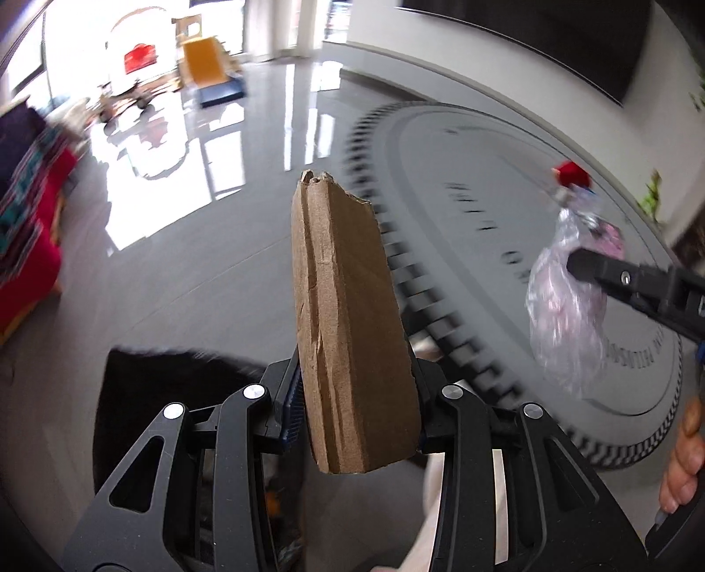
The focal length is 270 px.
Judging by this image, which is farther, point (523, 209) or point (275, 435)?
point (523, 209)

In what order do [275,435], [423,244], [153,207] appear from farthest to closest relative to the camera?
[153,207] > [423,244] > [275,435]

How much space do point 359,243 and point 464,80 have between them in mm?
1746

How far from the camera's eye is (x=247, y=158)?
3.249 ft

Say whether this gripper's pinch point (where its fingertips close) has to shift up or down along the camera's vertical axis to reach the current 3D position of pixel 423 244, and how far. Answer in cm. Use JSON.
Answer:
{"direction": "up", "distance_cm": 6.5}

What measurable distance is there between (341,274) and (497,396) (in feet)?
0.475

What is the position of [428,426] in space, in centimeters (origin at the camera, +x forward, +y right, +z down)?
(6.9, 2.1, 4.2)

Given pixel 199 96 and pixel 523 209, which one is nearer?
pixel 523 209

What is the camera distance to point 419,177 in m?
0.282

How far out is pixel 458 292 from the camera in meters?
0.196

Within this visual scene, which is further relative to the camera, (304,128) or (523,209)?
(304,128)

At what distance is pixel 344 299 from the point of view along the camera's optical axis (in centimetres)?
7.7

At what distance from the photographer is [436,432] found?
2.60 inches

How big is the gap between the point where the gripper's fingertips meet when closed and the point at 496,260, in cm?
17.0

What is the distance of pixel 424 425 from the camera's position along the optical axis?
6.9cm

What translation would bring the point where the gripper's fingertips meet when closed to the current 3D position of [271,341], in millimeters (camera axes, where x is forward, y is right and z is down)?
(447, -184, 99)

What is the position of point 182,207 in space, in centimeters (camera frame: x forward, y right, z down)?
(78.2, -59.5, -25.5)

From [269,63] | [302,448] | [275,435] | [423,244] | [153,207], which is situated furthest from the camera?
[269,63]

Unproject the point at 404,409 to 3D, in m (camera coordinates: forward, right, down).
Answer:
(0.072, 0.014, 0.037)

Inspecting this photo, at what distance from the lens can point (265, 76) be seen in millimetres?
1866

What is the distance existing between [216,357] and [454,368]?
28.3 centimetres

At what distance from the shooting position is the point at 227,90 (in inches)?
56.84

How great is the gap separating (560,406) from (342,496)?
0.454 meters

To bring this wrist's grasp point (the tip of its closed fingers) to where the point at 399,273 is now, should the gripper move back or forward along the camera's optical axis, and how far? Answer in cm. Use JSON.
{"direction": "forward", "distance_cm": 6.7}

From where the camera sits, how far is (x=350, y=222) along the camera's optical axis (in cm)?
9.4

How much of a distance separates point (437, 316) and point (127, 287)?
0.809 m

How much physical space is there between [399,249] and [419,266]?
21 mm
